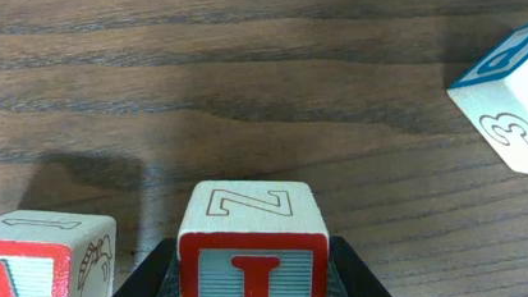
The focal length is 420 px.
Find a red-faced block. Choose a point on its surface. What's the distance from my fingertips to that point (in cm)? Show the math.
Where the fingertips would meet: pixel (244, 260), depth ≈ 9.5 cm
Red-faced block: pixel (252, 240), depth ≈ 8.1 cm
Ahead = object depth - fingertip depth = 8.1 - 9.5 = -1.4 cm
Right of the fingertips ≈ 0.2 cm
Down from the fingertips ≈ -0.9 cm
Total distance = sqrt(ahead^2 + right^2 + down^2) = sqrt((-1.4)^2 + 0.2^2 + (-0.9)^2) = 1.7 cm
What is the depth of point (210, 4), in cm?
12.0
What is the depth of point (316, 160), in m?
0.118
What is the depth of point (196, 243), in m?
0.081
